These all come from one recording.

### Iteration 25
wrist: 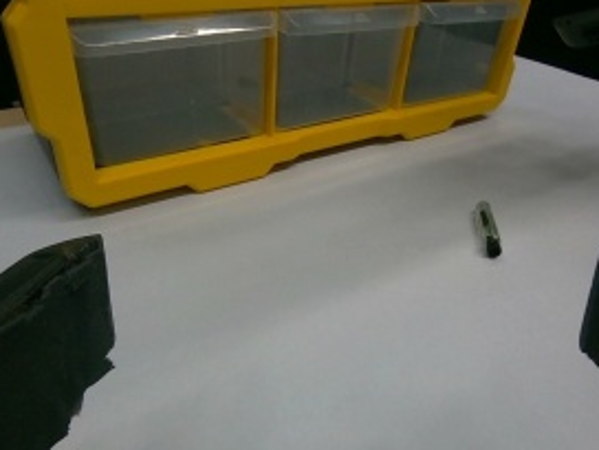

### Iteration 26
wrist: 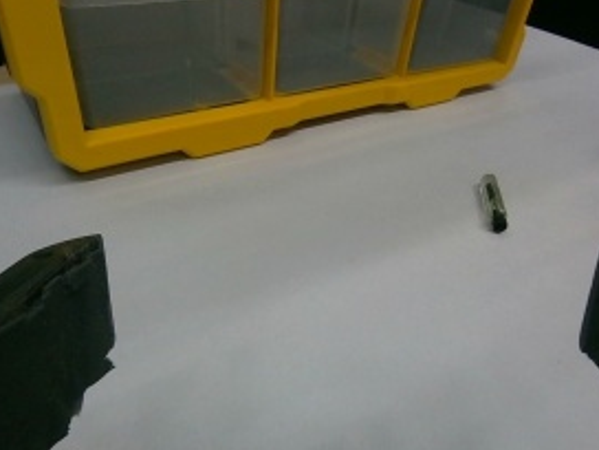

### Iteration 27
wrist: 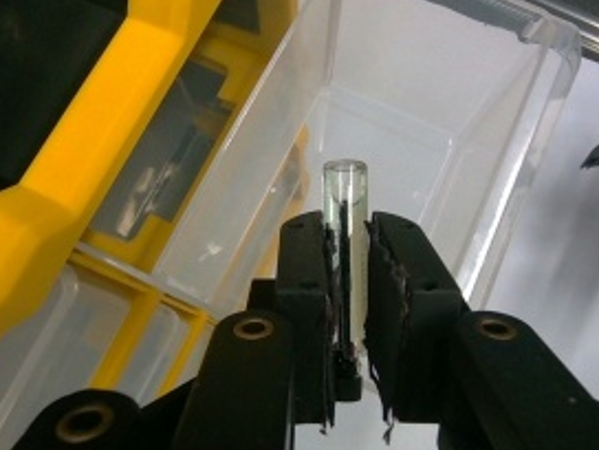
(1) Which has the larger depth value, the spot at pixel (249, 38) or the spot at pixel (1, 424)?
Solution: spot at pixel (249, 38)
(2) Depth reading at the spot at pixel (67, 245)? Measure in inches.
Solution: 4.3
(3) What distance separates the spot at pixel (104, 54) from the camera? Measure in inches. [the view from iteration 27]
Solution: 4.7
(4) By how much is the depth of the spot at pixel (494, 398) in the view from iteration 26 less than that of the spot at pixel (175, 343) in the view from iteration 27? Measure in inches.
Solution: 3.3
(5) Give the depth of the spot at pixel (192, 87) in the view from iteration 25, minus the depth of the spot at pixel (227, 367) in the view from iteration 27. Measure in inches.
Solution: 8.9
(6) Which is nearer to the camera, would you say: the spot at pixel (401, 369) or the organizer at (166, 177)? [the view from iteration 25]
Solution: spot at pixel (401, 369)
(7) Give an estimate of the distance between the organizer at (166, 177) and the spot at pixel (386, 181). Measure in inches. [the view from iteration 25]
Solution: 6.0
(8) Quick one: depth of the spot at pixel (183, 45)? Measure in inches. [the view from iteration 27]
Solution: 4.8
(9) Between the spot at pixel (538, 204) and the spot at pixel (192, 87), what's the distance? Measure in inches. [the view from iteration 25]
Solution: 9.7
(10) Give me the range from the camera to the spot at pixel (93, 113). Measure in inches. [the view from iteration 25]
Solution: 10.3
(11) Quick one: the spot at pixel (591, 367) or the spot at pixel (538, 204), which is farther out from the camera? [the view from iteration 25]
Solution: spot at pixel (538, 204)
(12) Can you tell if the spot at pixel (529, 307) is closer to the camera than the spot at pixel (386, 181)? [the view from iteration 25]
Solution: Yes.
